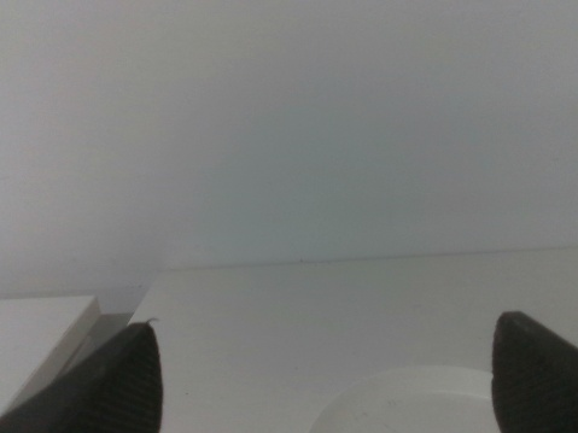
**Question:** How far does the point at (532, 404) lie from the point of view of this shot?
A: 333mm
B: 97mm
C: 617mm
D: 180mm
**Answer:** B

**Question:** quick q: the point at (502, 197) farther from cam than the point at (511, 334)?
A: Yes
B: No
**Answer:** A

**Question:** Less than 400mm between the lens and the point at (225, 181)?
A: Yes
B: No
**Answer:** B

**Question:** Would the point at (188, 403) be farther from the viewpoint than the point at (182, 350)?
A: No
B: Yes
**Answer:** A

